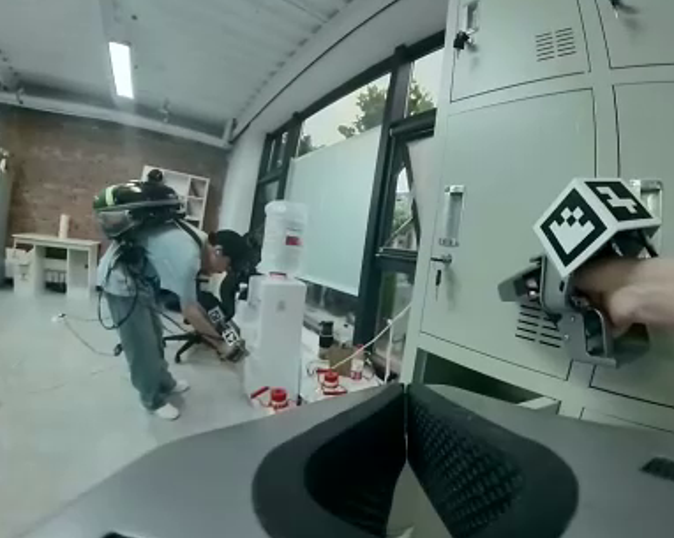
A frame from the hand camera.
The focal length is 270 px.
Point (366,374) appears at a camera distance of 1.52 metres.
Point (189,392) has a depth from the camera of 1.81 metres.
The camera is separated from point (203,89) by 3.16 metres.
